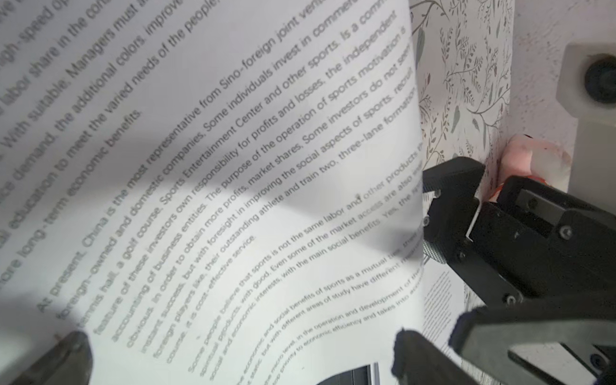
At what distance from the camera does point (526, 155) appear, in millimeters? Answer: 488 millimeters.
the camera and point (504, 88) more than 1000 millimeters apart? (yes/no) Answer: No.
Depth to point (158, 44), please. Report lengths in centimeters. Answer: 8.4 centimeters.
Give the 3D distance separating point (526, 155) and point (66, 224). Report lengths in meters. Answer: 0.544 meters.
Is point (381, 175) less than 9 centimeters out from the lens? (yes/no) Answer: No.
